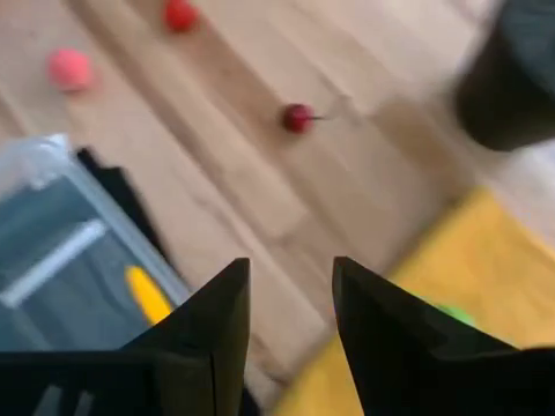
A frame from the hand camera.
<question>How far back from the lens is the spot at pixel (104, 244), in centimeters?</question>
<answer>Looks like 26.7 centimeters.</answer>
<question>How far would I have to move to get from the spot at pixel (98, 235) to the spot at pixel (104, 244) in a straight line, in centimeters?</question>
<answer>Straight line: 0.9 centimeters.</answer>
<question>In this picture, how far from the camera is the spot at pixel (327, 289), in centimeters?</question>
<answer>About 27.7 centimeters from the camera.</answer>
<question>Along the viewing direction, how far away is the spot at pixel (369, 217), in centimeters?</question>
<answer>29.0 centimeters or so.</answer>
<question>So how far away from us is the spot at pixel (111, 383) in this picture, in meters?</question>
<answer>That's 0.035 meters.</answer>
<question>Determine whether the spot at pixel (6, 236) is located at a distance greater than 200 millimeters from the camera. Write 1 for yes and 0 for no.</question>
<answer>1</answer>
